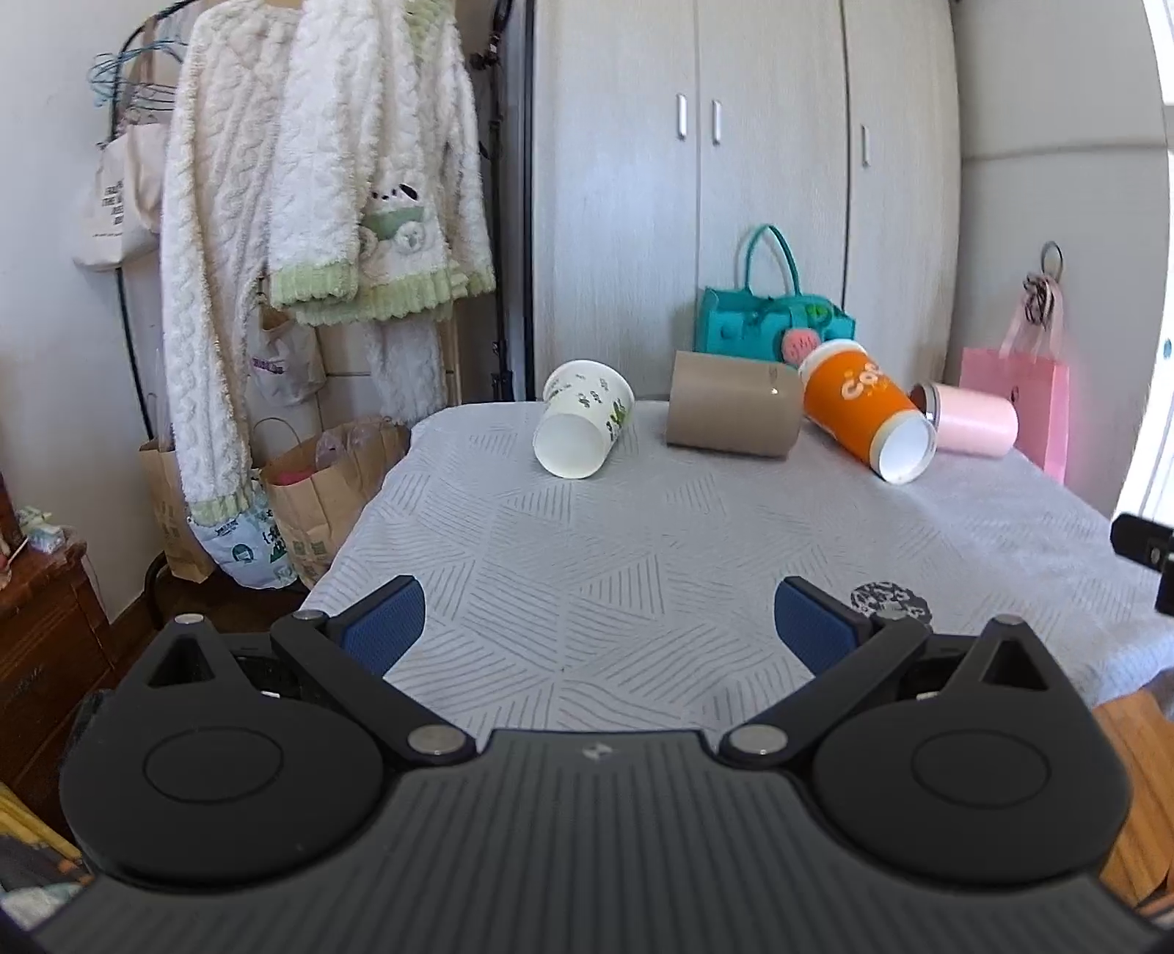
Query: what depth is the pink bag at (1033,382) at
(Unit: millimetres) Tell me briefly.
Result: Somewhere near 810 mm.
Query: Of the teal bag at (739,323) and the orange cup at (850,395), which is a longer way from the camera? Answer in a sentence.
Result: The teal bag is the farther one.
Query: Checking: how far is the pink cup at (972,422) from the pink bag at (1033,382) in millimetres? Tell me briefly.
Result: Somewhere around 640 mm.
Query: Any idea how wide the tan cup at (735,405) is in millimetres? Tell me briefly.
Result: Probably around 74 mm.
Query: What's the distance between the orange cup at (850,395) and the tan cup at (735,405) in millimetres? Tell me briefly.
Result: Roughly 109 mm in a straight line.
